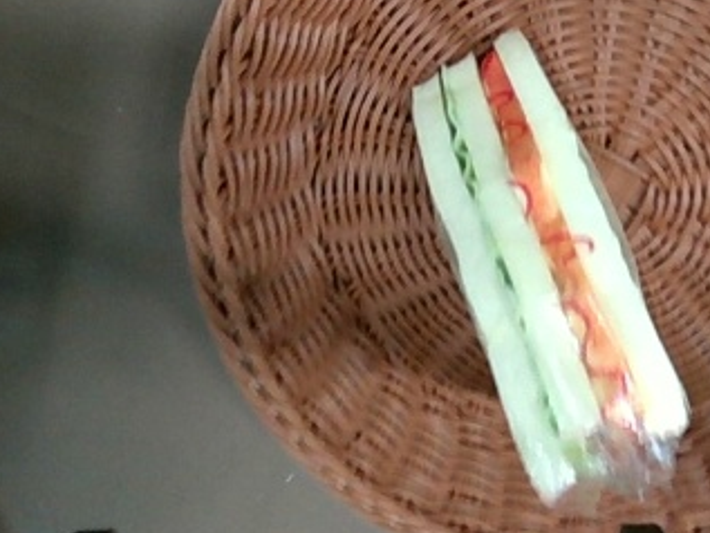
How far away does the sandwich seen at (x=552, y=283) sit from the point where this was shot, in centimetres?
25.5 centimetres
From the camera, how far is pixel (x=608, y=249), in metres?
0.254 metres
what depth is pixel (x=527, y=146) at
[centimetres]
27.3 centimetres
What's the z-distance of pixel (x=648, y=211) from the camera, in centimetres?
32.2 centimetres
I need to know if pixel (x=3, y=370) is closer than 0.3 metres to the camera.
no
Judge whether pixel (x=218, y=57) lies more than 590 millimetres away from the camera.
no
